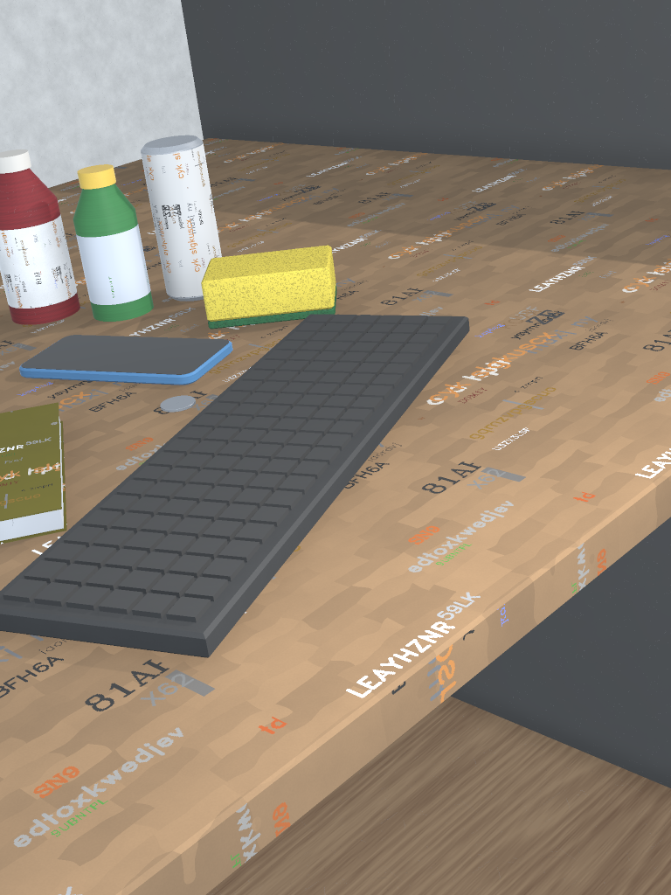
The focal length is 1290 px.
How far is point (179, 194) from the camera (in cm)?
108.0
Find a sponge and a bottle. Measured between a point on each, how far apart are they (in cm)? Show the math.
Sponge: pixel (269, 287), depth ≈ 103.0 cm
Bottle: pixel (110, 248), depth ≈ 107.0 cm
Gap across the image ≈ 13.9 cm
Depth gap = 107.0 − 103.0 = 4.0 cm
Total distance = √(gap across the image² + depth gap²) = √(13.9² + 4.0²) = 14.5 cm
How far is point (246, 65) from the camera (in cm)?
169.5
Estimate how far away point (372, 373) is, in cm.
87.2
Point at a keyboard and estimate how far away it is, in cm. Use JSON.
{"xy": [231, 489], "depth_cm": 73.3}
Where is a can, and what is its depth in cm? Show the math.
Position in the image: (182, 212)
Opposite edges: (170, 136), (197, 300)
Size in pixels = √((197 − 170)² + (300 − 136)²) = 166 px
Physical size ≈ 13.9 cm
Depth = focal length × physical size / size in pixels = 1290 × 13.9 / 166 = 108.0 cm
